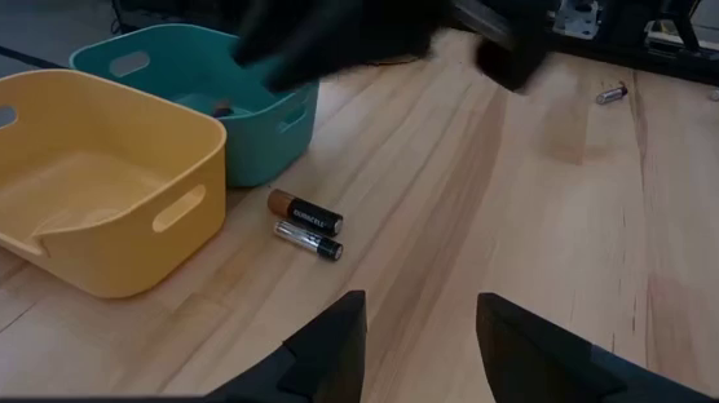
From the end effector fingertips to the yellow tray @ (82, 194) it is 25.9cm.
